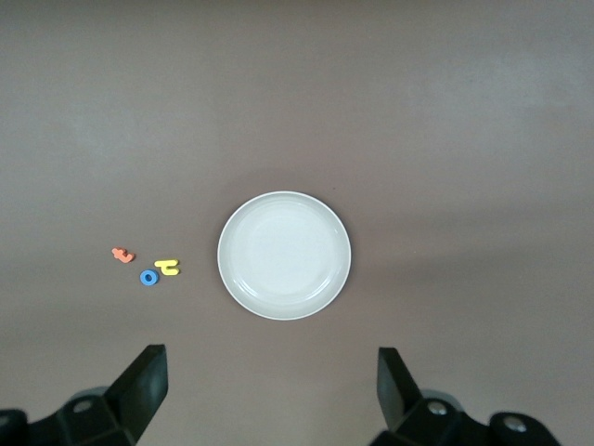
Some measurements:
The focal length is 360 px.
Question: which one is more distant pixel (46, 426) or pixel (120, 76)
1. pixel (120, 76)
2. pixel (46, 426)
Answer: 1.

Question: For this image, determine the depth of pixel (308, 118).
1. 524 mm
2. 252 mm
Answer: 1.

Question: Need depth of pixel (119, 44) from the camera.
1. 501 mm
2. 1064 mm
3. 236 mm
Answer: 1.

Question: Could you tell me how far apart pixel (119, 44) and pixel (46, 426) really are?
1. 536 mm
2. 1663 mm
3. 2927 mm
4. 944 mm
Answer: 1.

